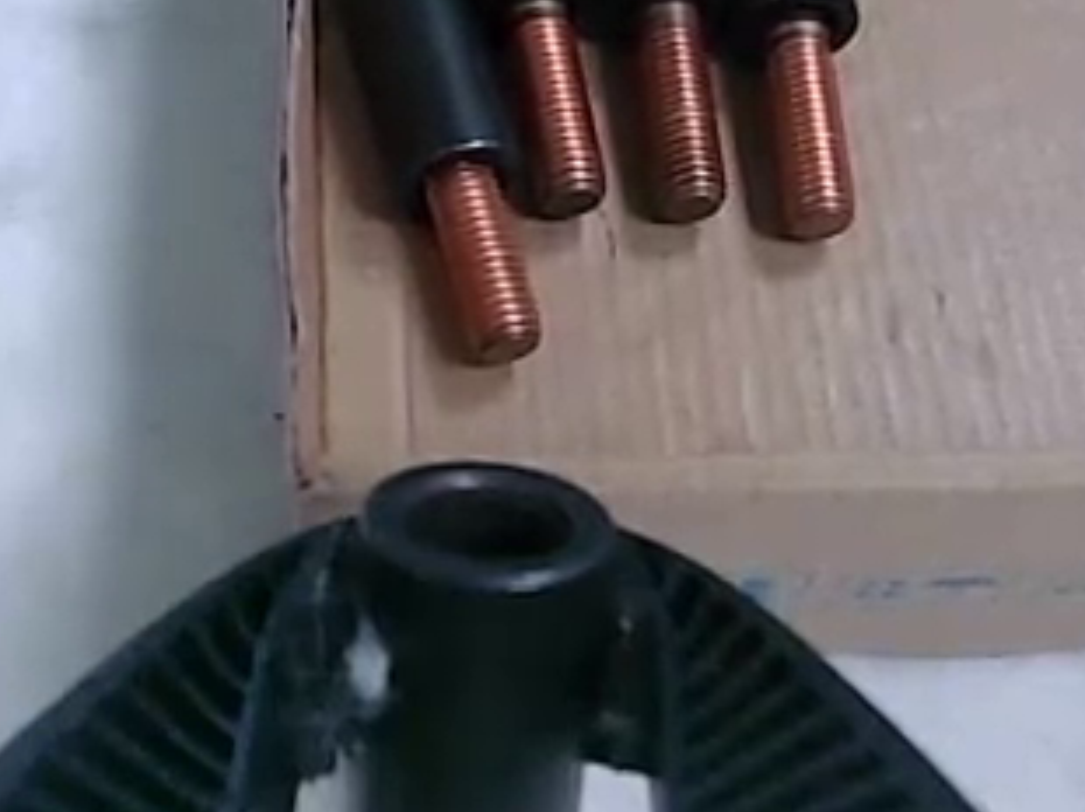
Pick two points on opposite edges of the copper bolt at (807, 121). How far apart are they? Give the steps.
Actual size ≈ 3.2 cm
Edge pixels: (797, 19), (819, 238)
Size in the image = √((819 - 797)² + (238 - 19)²) = 220 px
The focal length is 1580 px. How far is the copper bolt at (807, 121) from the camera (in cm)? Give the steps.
Depth = focal length · actual size / size in the image = 1580 · 3.2 / 220 = 23.0 cm
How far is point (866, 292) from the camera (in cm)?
21.3
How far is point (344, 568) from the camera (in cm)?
12.2
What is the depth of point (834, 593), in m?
0.168
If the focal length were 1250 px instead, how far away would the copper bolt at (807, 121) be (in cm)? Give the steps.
Depth = focal length · actual size / size in the image = 1250 · 3.2 / 220 = 18.2 cm
